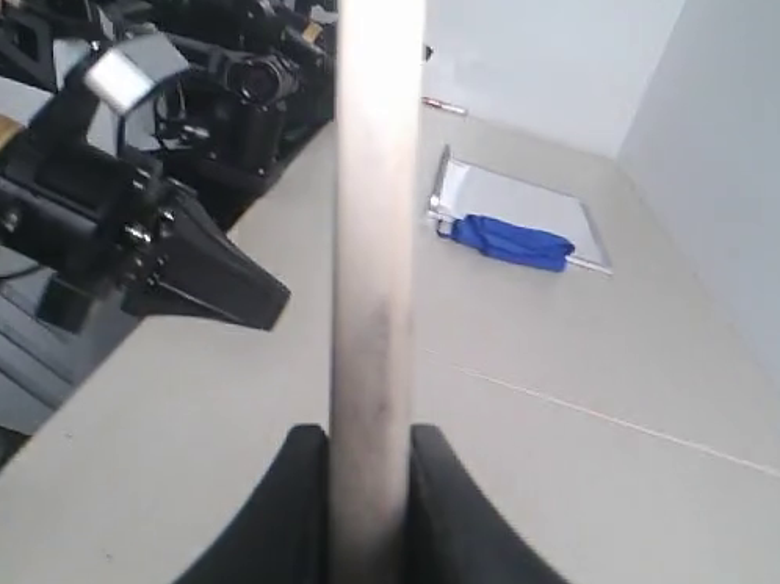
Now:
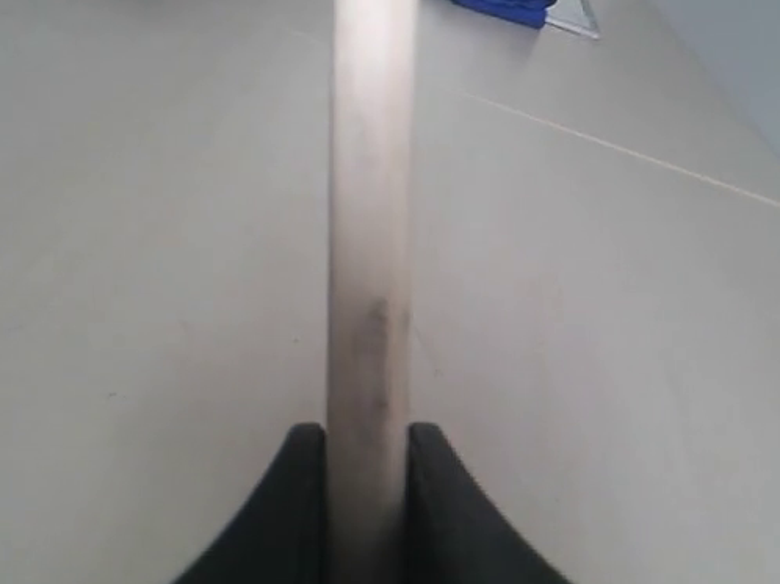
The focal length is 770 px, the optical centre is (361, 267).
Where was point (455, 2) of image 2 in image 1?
[483, 253]
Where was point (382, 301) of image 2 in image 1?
moved
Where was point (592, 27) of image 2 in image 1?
[604, 261]
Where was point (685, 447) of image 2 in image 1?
out of view
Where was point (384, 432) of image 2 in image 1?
moved
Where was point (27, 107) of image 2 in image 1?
[193, 509]
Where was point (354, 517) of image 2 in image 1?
moved
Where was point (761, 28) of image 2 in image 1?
[760, 275]
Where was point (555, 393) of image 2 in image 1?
out of view
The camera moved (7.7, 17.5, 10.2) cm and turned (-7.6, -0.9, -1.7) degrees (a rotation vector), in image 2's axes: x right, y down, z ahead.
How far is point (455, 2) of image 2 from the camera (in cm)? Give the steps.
Match in image 1: (483, 253)
Lens distortion: small
With the camera's turn undone = (483, 253) rotated by (7.6, 0.9, 1.7) degrees = (499, 154)
Parallax in y = 154 - 2 = 152 px
Pixels from centre = 154 - 267 = -113 px
Depth = (focal length * move down - pixels from centre * move ahead) / parallax = (770 * 17.5 - (-113) * 10.2) / 152 = (13475 - (-1152.6)) / 152 = 14627.6 / 152 = 96.2 cm
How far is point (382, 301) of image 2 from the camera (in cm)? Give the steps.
Match in image 1: it moved, so can't triangulate
Depth by eye: about 8.8 cm
